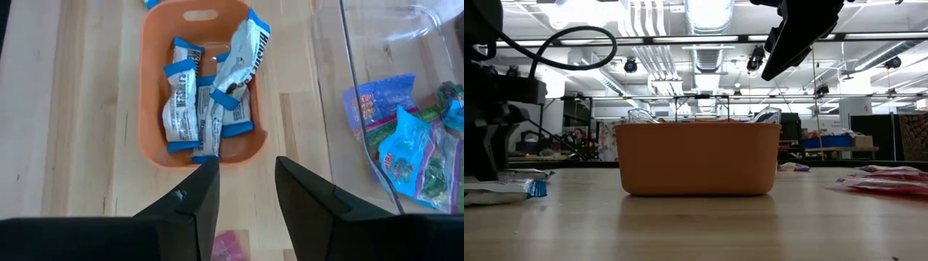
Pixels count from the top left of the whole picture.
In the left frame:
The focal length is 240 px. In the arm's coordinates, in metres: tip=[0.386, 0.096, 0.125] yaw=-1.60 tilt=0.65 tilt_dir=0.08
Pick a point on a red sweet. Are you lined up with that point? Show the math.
Red sweet: at (231, 245)
Going straight down, the gripper lands at: (252, 184)
Offset right in the picture ≈ -0.020 m
Offset up in the picture ≈ -0.057 m
Picture right, in the arm's axes = (cos(yaw), sin(yaw)) = (cos(-1.60), sin(-1.60)) = (-0.029, -1.000)
Picture up, in the arm's axes = (-sin(yaw), cos(yaw)) = (1.000, -0.029)
Move = offset right · picture right + offset up · picture up = -0.020 · (-0.029, -1.000) + (-0.057) · (1.000, -0.029) = (-0.056, 0.022) m
Goal = tip + move = (0.386, 0.096) + (-0.056, 0.022) = (0.330, 0.118) m
Distance to move = √((-0.056)² + 0.022²) = 0.060 m
Lined up (within 0.02 m)? 0.060 ≥ 0.02, so no
